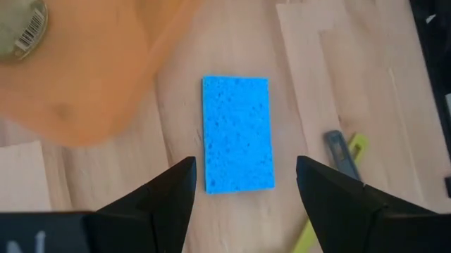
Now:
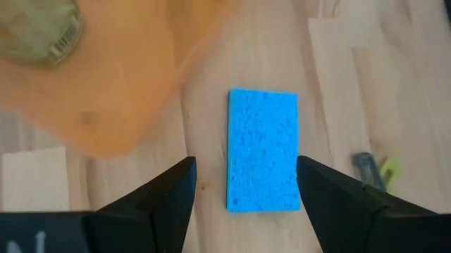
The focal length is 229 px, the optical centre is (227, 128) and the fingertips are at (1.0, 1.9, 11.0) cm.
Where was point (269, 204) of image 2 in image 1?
[245, 184]
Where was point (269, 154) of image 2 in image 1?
[244, 137]
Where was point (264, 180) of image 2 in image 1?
[240, 161]
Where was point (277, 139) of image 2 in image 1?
[250, 122]
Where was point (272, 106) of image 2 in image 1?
[244, 91]
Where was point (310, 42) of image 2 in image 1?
[279, 27]
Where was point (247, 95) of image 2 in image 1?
[219, 82]
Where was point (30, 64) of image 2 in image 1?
out of view
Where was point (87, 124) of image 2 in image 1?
[62, 117]
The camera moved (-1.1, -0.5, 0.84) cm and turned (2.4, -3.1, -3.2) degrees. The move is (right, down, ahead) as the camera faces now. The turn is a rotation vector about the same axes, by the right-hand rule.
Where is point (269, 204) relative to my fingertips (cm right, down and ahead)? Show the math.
Same point in image 1: (245, 184)
Lens distortion: small
Without the rotation = (245, 184) rotated by (-2.4, 3.1, 3.2) degrees = (254, 196)
Parallax in x = 254 − 269 = -15 px
Pixels from centre = 254 − 227 = 27 px
Depth = (focal length × move right − pixels from centre × move ahead) ÷ parallax = (229 × (-1.1) − 27 × 0.84) ÷ (-15) = (-251.9 − 22.68) ÷ (-15) = -274.58 ÷ (-15) = 18.3 cm
Right of the camera = (x − centre x) × depth ÷ focal length = (269 − 227) × 18.3 ÷ 229 = 3.4 cm
Down from the camera = (y − centre y) × depth ÷ focal length = (204 − 128) × 18.3 ÷ 229 = 6.1 cm
From the fingertips = (right, down, depth) − fingertips = (3.4, 6.1, 18.3) − (1.0, 1.9, 11.0) = (2.4, 4.2, 7.3) cm
Between the fingers? no
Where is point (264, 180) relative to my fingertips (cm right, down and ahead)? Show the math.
Same point in image 1: (240, 161)
Lens distortion: small
Without the rotation = (240, 161) rotated by (-2.4, 3.1, 3.2) degrees = (250, 172)
Parallax in x = 250 − 264 = -14 px
Pixels from centre = 250 − 227 = 23 px
Depth = (focal length × move right − pixels from centre × move ahead) ÷ parallax = (229 × (-1.1) − 23 × 0.84) ÷ (-14) = (-251.9 − 19.32) ÷ (-14) = -271.22 ÷ (-14) = 19.4 cm
Right of the camera = (x − centre x) × depth ÷ focal length = (264 − 227) × 19.4 ÷ 229 = 3.1 cm
Down from the camera = (y − centre y) × depth ÷ focal length = (180 − 128) × 19.4 ÷ 229 = 4.4 cm
From the fingertips = (right, down, depth) − fingertips = (3.1, 4.4, 19.4) − (1.0, 1.9, 11.0) = (2.1, 2.5, 8.4) cm
Between the fingers? no
